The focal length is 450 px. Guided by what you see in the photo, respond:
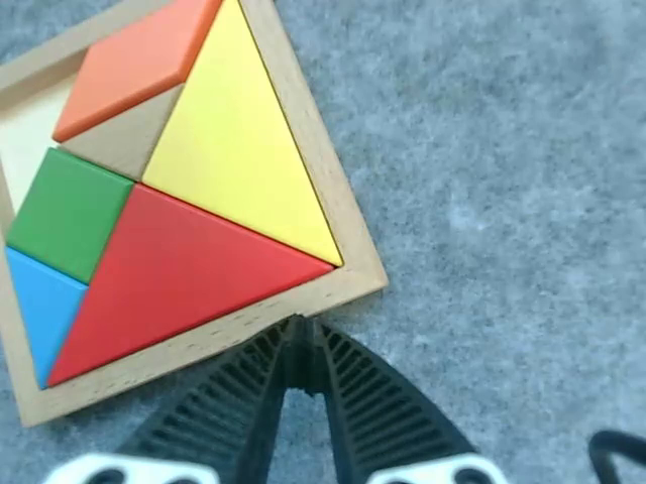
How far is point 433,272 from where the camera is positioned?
0.133 meters

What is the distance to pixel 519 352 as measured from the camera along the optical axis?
127mm

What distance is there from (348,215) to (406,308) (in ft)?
0.105

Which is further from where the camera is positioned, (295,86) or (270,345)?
(295,86)

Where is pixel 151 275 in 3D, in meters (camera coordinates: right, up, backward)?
(-0.055, -0.010, -0.138)

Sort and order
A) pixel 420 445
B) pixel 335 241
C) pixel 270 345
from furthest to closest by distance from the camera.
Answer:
pixel 335 241
pixel 270 345
pixel 420 445

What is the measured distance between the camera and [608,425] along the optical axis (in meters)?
0.121

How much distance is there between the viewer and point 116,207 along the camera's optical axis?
0.142 meters

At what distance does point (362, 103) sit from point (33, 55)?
0.384ft

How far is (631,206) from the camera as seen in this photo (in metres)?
0.127

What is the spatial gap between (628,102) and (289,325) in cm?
11.4

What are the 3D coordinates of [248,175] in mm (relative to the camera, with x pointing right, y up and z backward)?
(-26, 20, -137)

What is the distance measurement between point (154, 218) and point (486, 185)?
0.100 meters

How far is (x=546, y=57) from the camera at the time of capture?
0.444ft

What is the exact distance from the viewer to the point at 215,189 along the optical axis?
0.452 feet

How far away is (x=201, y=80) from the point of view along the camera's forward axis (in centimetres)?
14.3

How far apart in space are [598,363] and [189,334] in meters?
0.115

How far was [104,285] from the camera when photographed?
13.9cm

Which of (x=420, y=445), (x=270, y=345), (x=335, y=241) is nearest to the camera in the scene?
(x=420, y=445)

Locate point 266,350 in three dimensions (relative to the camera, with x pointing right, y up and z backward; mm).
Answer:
(-17, -26, -110)

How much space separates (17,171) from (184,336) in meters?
0.087

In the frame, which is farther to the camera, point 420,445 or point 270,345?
point 270,345

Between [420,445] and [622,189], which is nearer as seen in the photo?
[420,445]
